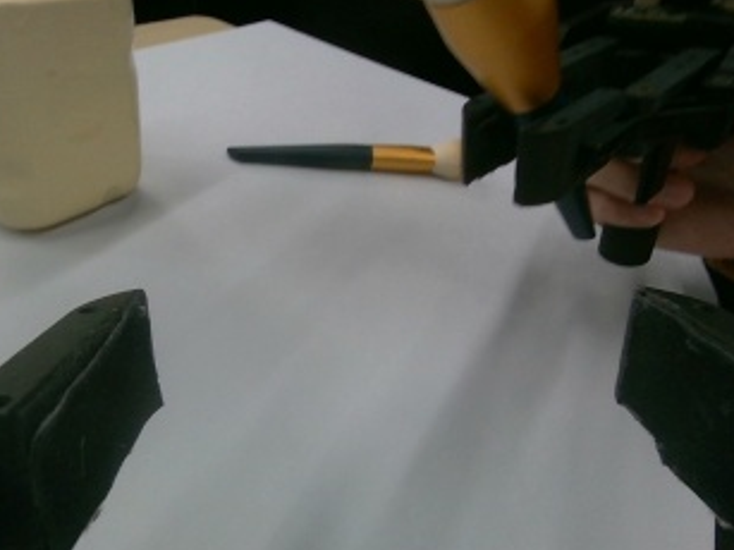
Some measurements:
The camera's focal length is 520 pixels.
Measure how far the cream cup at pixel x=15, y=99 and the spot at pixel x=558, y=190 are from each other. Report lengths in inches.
8.2
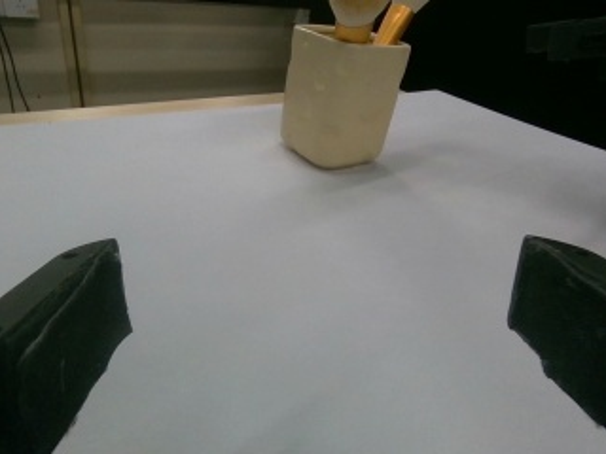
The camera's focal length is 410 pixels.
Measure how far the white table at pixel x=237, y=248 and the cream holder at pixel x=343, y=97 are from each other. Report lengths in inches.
6.2
